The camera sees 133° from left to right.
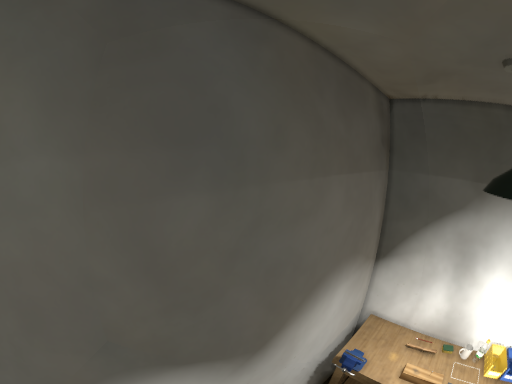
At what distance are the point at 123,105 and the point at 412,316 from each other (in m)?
2.06

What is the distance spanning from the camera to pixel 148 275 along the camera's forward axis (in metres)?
0.42

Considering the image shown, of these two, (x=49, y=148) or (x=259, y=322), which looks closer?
(x=49, y=148)

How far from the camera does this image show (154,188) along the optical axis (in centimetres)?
40.6

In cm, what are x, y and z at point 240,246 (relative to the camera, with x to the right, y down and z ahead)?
(-4.1, 14.6, 57.6)

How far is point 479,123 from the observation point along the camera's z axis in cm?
80.4

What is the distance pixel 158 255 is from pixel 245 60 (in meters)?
0.51

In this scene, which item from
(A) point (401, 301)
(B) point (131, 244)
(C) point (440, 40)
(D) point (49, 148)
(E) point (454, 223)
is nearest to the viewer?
(D) point (49, 148)

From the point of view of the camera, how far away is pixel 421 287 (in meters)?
1.19

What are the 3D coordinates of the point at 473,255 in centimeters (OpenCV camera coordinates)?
(142.1, 41.5, 89.4)

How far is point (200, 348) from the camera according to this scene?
1.748ft

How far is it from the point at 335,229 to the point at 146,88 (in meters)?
0.88

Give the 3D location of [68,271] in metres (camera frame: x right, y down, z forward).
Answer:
(-0.363, 0.154, 0.298)

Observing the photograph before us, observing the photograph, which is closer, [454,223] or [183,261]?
[183,261]

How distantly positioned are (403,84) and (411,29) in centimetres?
61.3

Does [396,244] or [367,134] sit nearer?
[367,134]

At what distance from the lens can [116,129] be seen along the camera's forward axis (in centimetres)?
33.7

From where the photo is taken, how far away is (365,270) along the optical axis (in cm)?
137.4

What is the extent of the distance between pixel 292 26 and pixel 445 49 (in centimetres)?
56.7

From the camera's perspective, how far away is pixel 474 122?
83.0 centimetres

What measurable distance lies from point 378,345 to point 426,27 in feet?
5.97

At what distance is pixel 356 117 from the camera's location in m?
0.92

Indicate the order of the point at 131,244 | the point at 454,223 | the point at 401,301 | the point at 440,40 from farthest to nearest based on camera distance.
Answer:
the point at 401,301
the point at 454,223
the point at 440,40
the point at 131,244
